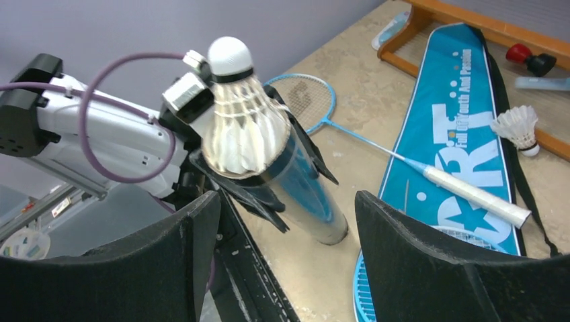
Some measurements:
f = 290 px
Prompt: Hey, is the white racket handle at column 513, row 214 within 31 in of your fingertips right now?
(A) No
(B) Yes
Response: B

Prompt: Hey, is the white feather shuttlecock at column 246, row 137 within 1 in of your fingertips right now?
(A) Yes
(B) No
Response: B

